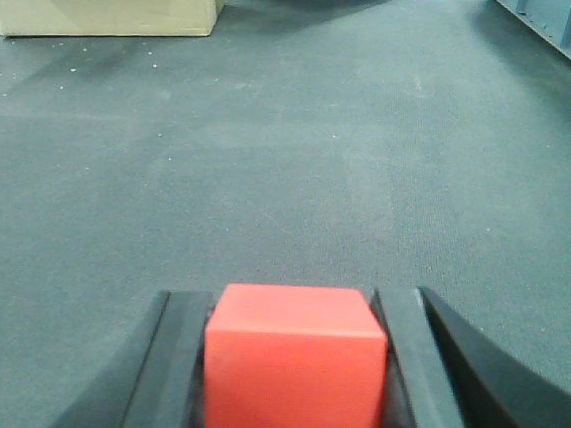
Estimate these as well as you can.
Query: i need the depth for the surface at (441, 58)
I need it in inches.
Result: About 34.1 in.
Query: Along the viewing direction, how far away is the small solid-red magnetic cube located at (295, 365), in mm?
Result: About 92 mm.
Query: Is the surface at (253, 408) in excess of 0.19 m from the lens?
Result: No.
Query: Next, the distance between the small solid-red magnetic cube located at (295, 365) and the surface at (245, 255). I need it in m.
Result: About 0.390 m.
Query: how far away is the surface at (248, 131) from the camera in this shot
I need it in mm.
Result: About 682 mm.
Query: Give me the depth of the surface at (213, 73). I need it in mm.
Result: About 857 mm.
